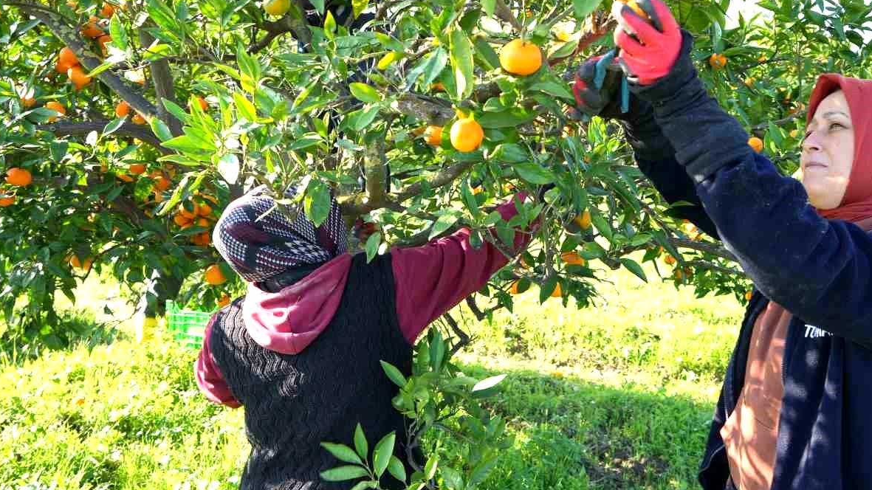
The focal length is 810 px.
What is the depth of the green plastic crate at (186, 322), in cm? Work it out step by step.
Edges: (166, 305), (210, 317)
Actual size ≈ 30.7 cm
Size in the image = √((210 - 166)² + (317 - 305)²) = 46 px
Depth = focal length × actual size / size in the image = 810 × 30.7 / 46 = 540.6 cm
